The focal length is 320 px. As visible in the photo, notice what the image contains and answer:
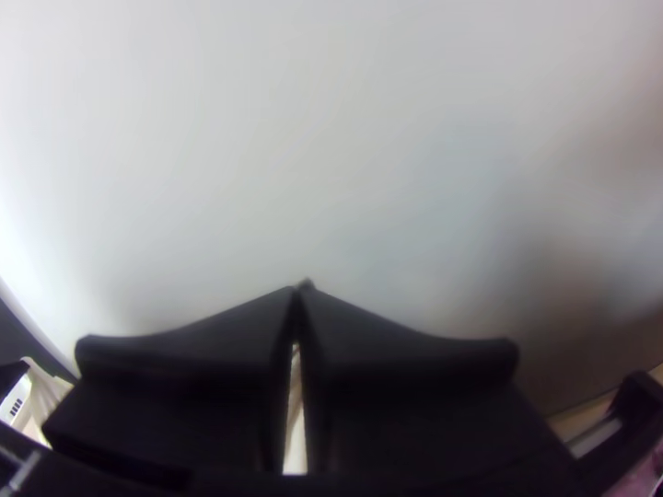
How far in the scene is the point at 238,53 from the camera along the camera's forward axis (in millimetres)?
147

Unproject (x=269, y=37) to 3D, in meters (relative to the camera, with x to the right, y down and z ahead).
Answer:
(-0.032, -0.114, 0.141)

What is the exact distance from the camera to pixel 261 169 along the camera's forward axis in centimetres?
18.9

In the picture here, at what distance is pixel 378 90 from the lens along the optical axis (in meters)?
0.15

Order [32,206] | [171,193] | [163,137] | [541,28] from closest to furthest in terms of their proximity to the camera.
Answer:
[541,28], [163,137], [171,193], [32,206]

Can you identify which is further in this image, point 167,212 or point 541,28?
point 167,212

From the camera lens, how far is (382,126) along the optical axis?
16.6cm

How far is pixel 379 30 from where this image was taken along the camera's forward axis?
0.13 metres

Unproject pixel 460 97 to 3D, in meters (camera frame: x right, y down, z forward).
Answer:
(0.073, -0.080, 0.149)

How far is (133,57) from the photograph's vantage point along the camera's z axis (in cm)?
14.9

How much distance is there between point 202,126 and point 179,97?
2.5 cm

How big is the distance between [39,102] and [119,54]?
0.12 m

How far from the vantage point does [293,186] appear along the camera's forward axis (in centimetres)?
19.4

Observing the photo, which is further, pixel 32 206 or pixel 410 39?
pixel 32 206

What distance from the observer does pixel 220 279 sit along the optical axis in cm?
25.0

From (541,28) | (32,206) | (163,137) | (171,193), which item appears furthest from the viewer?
(32,206)

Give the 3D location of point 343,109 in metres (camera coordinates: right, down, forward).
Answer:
(0.008, -0.076, 0.162)

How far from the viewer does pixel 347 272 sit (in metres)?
0.23

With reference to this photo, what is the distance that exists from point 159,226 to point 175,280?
5.7cm

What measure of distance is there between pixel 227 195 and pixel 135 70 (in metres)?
0.11

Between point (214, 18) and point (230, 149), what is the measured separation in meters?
0.08

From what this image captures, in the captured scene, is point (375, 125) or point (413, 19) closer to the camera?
point (413, 19)

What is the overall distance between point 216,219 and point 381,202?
116mm
